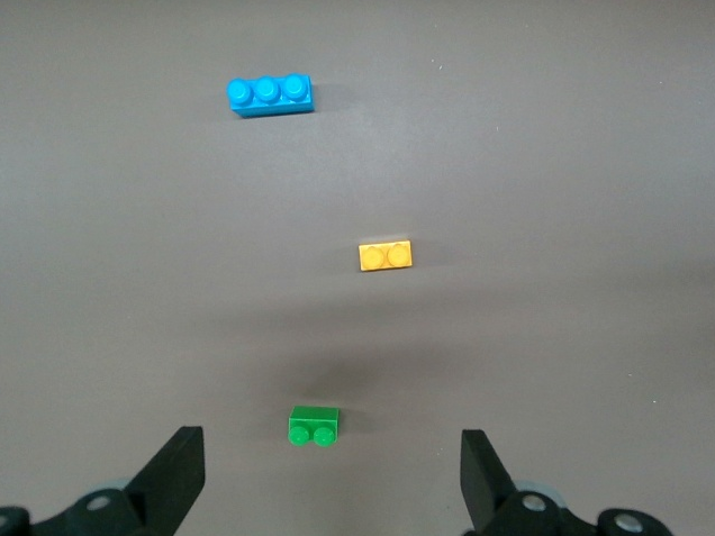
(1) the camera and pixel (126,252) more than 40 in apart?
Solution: nope
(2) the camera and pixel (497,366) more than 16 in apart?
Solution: yep
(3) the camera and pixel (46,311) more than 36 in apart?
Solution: nope
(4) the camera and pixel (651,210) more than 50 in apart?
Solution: nope
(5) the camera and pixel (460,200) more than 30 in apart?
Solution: nope
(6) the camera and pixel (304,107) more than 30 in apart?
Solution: nope
